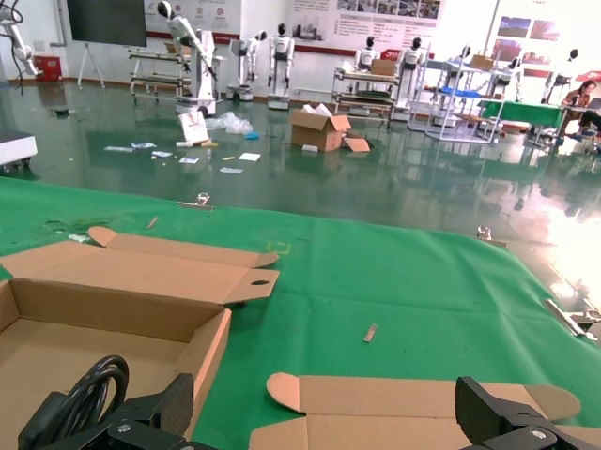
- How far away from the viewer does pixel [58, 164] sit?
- around 3.03 metres
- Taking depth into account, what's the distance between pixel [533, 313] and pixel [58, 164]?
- around 3.51 metres
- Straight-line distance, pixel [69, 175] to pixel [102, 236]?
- around 2.74 metres
